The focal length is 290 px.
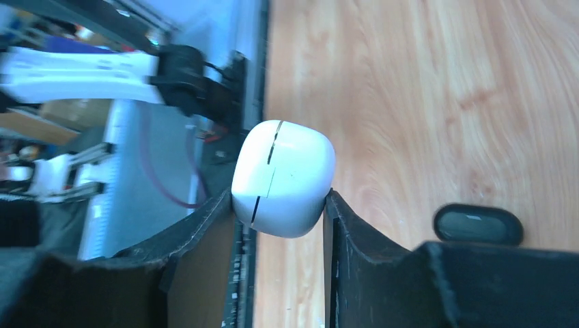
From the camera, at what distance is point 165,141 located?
2.108ft

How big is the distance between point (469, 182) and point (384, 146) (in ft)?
0.31

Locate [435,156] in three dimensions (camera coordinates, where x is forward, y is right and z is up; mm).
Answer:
(304, 155, 6)

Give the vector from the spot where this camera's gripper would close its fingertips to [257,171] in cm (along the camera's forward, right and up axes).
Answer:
(-1.6, -0.7, 1.4)

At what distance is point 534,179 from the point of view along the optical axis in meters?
0.25

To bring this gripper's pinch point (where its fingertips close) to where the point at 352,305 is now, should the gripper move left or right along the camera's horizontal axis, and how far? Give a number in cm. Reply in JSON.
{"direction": "right", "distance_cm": 2.1}

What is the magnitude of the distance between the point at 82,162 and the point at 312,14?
2.672 ft

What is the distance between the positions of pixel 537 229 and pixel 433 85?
6.69 inches

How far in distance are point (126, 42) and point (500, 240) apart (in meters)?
0.32

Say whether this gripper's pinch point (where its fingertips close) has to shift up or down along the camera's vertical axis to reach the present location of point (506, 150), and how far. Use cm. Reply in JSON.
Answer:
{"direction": "up", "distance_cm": 2.9}

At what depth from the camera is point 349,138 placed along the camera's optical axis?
14.58 inches

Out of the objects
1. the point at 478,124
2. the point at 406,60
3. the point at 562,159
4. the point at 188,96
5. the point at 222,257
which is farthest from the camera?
the point at 188,96

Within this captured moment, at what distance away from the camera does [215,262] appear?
0.11m

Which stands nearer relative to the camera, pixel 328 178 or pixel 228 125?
pixel 328 178

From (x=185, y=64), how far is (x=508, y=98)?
1.273ft

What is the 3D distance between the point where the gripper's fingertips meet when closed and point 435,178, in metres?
0.22

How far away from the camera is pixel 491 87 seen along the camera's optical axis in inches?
11.36

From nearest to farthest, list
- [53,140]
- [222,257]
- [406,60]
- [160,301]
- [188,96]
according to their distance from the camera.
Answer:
[160,301], [222,257], [406,60], [188,96], [53,140]

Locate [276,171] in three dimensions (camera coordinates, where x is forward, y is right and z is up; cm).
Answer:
(13.2, -0.5, -0.4)

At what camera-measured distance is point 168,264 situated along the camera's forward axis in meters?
0.07

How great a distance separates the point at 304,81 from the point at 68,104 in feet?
10.53

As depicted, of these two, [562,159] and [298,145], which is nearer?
[298,145]

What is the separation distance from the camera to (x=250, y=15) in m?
0.57

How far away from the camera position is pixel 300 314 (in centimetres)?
34.7

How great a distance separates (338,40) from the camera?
425 mm

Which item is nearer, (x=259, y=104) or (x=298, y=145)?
(x=298, y=145)

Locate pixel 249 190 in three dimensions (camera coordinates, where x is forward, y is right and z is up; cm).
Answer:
(13.4, -1.7, -1.3)
